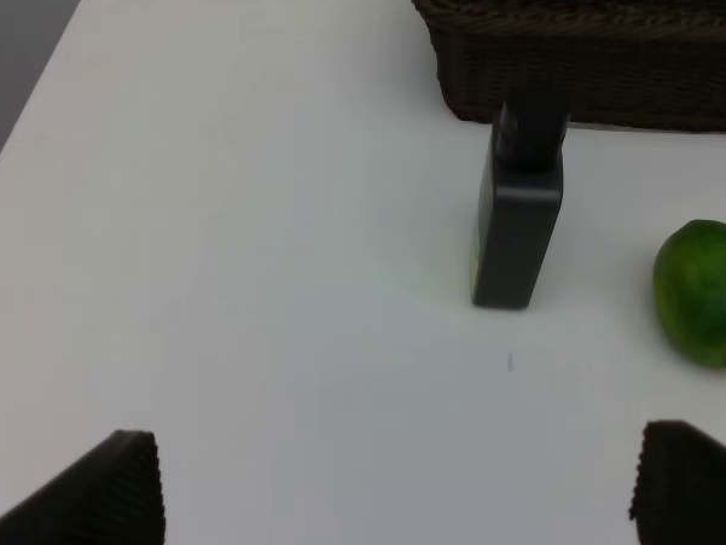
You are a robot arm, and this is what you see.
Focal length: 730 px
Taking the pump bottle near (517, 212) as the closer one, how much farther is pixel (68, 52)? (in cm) 20.7
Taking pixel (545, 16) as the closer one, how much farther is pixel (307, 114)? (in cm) 8.5
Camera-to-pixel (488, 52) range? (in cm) 45.7
